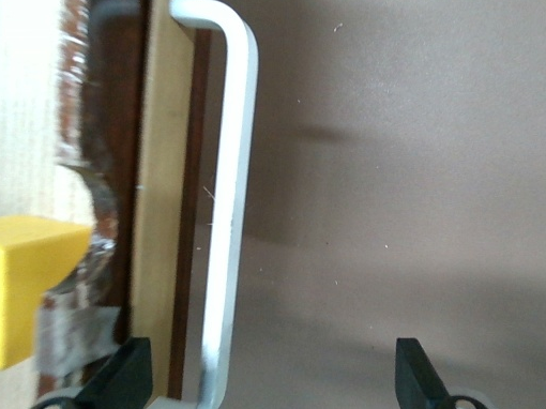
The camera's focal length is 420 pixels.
Question: What's the depth to the spot at (482, 57)? Round it.
Answer: ~0.25 m

Question: Give a pixel on the handle, and its distance along the optical axis in metres.
Answer: (231, 201), 0.15 m

Question: Distance from camera to the block at (4, 291): does it exceed 0.08 m?
Answer: yes

Question: For my depth test, please say which of the spot at (171, 86) and the spot at (75, 226) is the farther object.
Answer: the spot at (75, 226)

